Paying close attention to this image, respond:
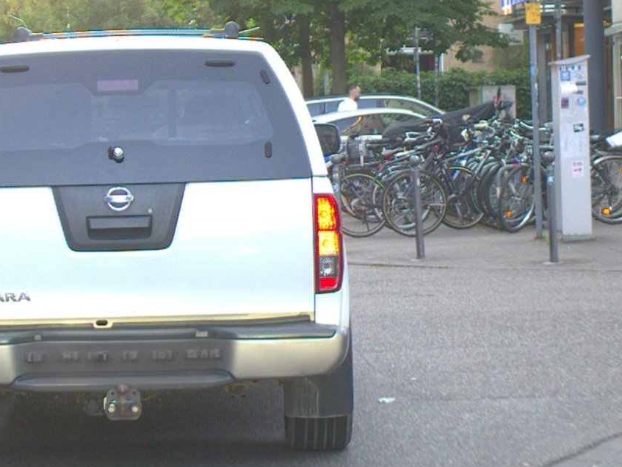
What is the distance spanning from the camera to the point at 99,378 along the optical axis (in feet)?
30.9

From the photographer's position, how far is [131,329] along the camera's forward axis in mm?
9471

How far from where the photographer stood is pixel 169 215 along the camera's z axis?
942 cm

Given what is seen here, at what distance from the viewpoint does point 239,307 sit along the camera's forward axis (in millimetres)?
9467

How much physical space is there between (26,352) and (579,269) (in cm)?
1288

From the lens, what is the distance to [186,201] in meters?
9.44

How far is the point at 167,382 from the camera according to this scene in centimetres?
948

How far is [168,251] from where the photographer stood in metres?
9.39

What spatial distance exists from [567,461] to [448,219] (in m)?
17.3

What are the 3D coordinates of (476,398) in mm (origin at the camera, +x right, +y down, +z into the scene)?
(827, 818, 12721)

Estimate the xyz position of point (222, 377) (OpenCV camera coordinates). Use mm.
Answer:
(-335, 539, 9498)

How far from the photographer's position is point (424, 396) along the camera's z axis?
504 inches

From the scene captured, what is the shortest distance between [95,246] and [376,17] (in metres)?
38.4

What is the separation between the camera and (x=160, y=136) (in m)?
11.0

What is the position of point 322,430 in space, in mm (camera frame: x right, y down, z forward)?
(42, 780, 10102)

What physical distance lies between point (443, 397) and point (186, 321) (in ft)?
11.6

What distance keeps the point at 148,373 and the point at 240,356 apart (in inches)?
13.8
